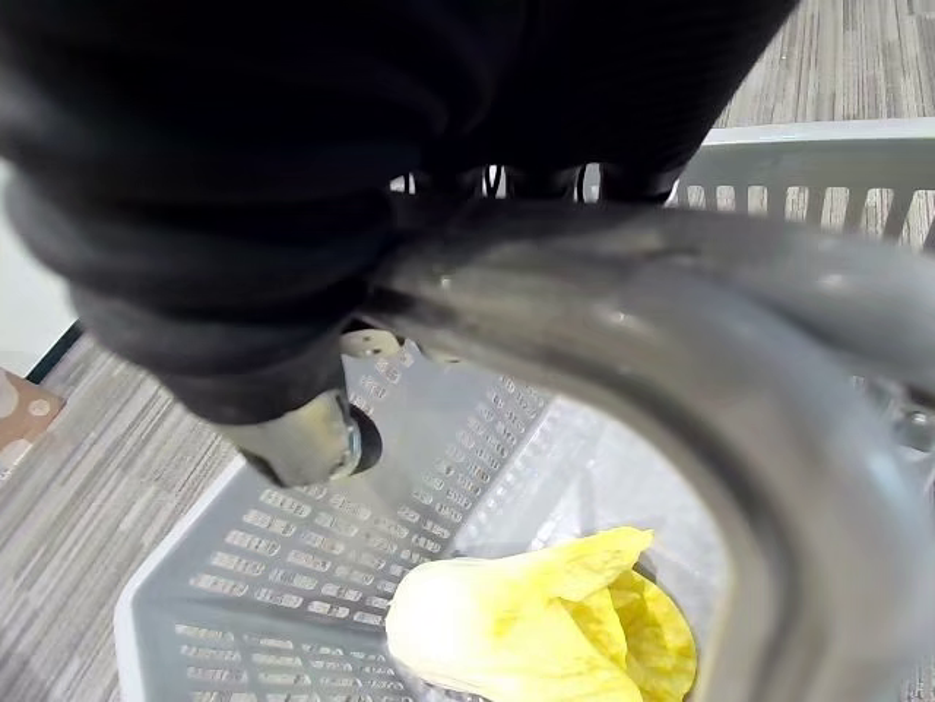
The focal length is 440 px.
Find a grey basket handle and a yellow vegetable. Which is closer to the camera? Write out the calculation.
Grey basket handle: at (602, 313), depth ≈ 5.6 cm
Yellow vegetable: at (550, 625), depth ≈ 24.1 cm
Comparison: 5.6 < 24.1
Closer to the camera: grey basket handle
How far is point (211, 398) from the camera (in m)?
0.07
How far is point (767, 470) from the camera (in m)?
0.06
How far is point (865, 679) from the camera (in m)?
0.06
